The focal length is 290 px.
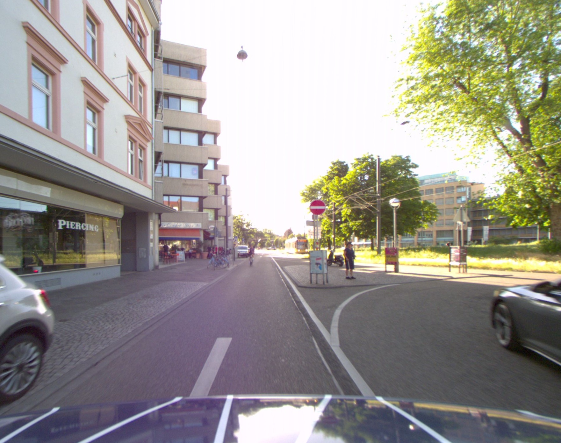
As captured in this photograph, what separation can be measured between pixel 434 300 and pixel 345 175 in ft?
134

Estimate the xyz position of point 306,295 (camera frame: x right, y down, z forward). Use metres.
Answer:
(0.78, 2.42, 9.48)

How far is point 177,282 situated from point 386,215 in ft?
93.4

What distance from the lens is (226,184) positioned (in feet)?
182

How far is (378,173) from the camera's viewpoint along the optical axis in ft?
129

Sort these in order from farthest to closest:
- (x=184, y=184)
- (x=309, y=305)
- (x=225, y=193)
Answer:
1. (x=225, y=193)
2. (x=184, y=184)
3. (x=309, y=305)

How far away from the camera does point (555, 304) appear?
3747 mm

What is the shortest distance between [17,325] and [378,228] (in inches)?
1471

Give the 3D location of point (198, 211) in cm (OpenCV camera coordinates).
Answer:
(-1002, -117, 3395)

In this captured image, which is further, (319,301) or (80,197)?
(80,197)

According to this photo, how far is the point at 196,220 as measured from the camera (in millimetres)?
33170

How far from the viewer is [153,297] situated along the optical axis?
28.6 feet

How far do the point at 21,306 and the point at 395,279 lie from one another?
13.5 metres

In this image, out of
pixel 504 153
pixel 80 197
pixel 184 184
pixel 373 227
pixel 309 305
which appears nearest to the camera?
pixel 309 305

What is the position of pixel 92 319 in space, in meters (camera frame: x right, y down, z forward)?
(-4.32, 2.23, 5.84)

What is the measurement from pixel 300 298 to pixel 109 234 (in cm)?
892

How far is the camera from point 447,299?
29.0 ft

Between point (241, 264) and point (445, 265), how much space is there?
15.2 metres

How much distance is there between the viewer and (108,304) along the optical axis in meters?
7.43

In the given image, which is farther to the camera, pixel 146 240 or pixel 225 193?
pixel 225 193

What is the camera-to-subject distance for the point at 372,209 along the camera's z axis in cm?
4106

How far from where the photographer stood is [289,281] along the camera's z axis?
13.1m

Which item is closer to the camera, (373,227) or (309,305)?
(309,305)
